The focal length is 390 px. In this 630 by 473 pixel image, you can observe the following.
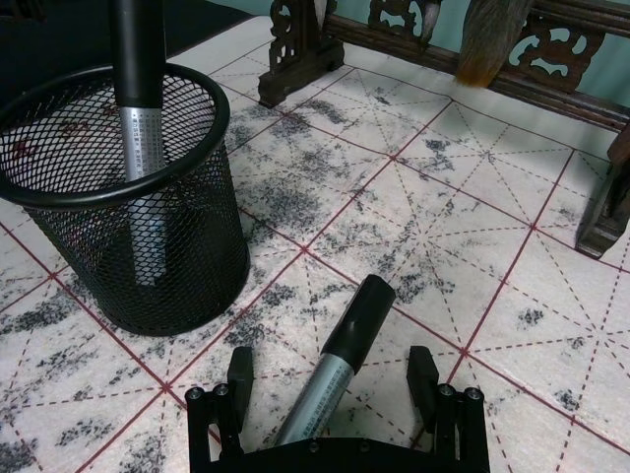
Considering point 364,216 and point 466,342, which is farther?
point 364,216

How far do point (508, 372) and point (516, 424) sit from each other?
23 millimetres

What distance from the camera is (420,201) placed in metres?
0.252

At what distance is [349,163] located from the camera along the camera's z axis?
0.277 metres

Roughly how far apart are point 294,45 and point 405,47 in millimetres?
95

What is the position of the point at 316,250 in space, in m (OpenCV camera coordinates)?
(0.002, 0.008, 0.227)

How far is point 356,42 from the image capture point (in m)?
0.293

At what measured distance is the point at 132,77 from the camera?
0.157 meters

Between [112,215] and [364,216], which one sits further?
[364,216]

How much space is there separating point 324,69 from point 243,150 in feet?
0.417

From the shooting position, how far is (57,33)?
0.424m

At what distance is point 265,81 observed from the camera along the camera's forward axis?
1.021 feet

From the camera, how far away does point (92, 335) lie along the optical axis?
193mm

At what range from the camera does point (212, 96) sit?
0.158 metres

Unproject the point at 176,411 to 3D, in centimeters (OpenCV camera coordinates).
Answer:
(-6.0, 7.7, 17.0)

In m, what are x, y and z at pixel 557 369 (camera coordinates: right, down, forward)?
(0.116, 0.063, 0.182)

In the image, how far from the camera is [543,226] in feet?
0.784

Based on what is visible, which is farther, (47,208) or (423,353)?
(423,353)

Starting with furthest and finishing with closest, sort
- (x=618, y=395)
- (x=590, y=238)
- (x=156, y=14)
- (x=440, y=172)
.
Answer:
(x=440, y=172) > (x=590, y=238) > (x=618, y=395) > (x=156, y=14)

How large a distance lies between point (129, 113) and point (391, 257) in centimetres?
15.1

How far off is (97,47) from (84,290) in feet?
1.022

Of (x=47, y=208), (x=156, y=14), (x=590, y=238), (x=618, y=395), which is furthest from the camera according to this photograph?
(x=590, y=238)

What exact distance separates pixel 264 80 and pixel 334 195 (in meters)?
0.125
